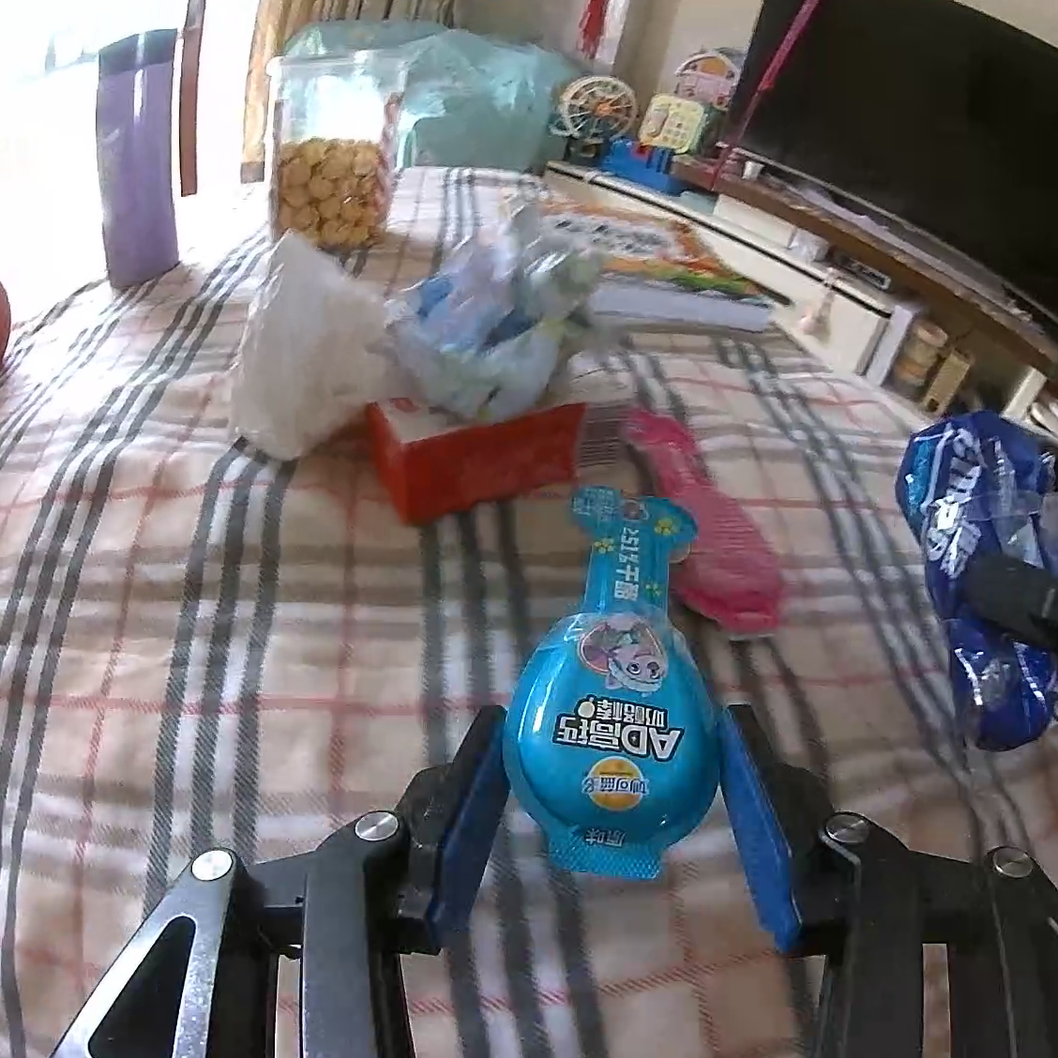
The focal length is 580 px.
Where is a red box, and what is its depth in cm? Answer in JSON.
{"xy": [480, 460], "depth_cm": 17.6}
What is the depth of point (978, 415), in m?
0.143
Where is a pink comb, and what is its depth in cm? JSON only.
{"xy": [715, 539], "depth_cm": 18.3}
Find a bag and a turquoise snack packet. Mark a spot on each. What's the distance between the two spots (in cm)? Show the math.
Bag: at (962, 507), depth ≈ 14.3 cm
Turquoise snack packet: at (607, 708), depth ≈ 11.0 cm
Gap in the image plane ≈ 11.1 cm
Depth gap = 14.3 − 11.0 = 3.3 cm
Distance = √(gap in the image plane² + depth gap²) = √(11.1² + 3.3²) = 11.6 cm
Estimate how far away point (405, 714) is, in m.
0.141
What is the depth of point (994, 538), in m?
0.136
